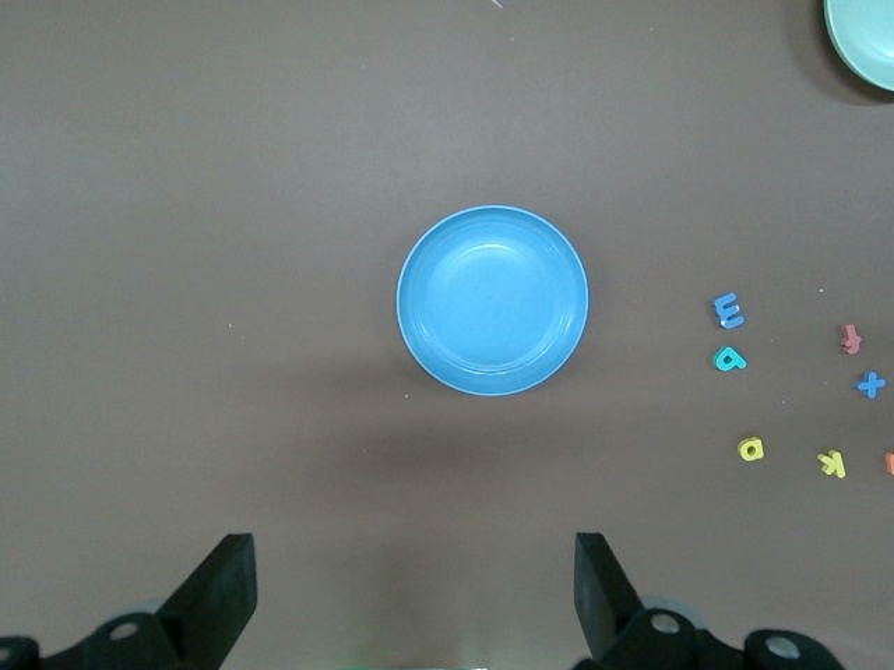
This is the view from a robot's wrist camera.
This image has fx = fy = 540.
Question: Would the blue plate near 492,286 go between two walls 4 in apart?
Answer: no

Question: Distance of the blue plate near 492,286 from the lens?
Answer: I'd say 575 mm.

